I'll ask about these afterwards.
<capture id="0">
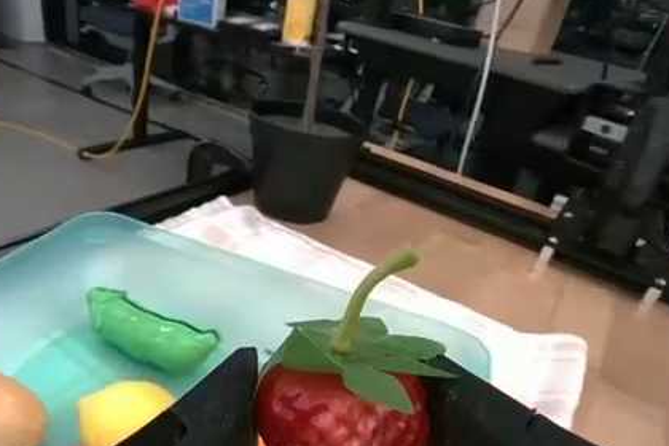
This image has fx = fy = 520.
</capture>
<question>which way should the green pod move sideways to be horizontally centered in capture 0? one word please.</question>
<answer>Right.</answer>
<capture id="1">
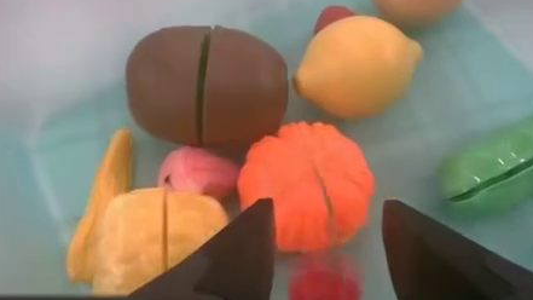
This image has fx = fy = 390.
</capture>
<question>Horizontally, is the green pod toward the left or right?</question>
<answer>Right.</answer>
